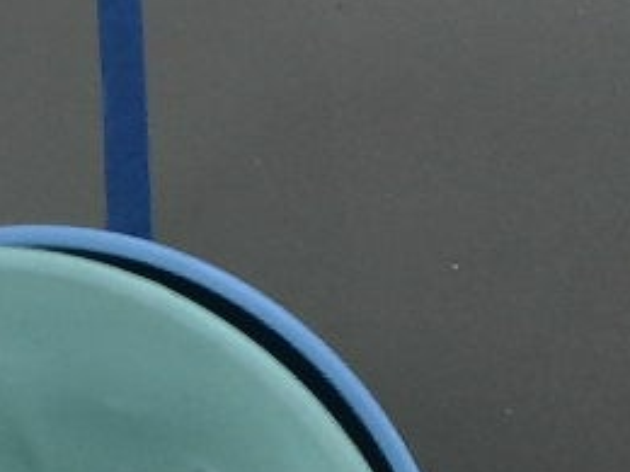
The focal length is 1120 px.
Where along the depth axis is the point at (427, 119), counting from the camera?
[A] 11.8 centimetres [B] 23.5 centimetres
=> B
How far back from the lens is the point at (245, 177)?
[A] 24.0 centimetres [B] 63.9 centimetres [C] 39.2 centimetres
=> A
Can you tell how far the point at (86, 124) is from the camera?
[A] 24.6 centimetres [B] 47.5 centimetres
=> A
